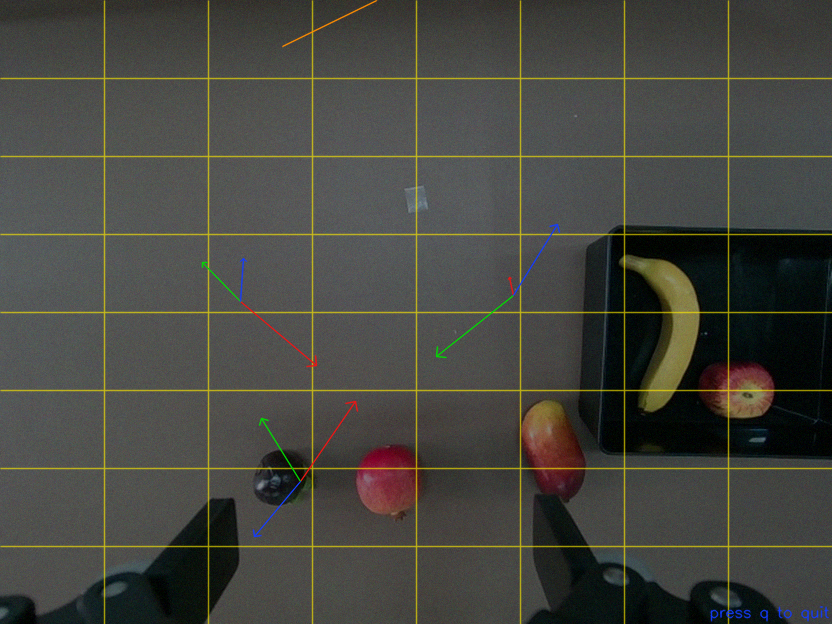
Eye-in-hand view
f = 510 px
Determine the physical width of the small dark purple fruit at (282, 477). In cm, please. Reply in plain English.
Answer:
Something like 6.5 centimeters.
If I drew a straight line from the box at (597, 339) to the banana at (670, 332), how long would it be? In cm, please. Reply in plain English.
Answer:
That's roughly 10.5 centimeters.
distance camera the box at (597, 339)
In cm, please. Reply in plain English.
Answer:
Roughly 55.1 centimeters from the viewpoint.
